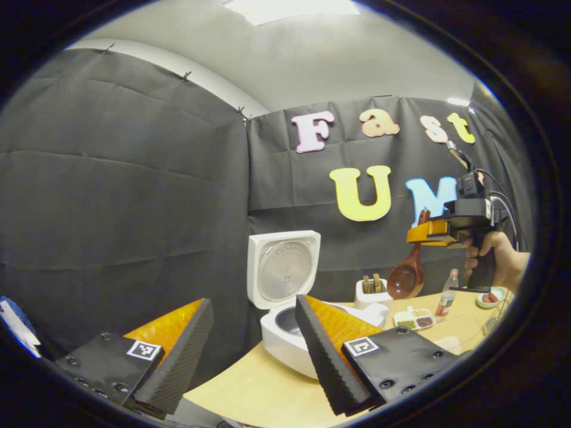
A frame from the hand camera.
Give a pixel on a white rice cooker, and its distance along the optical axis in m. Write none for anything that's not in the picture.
(283, 345), 0.385 m
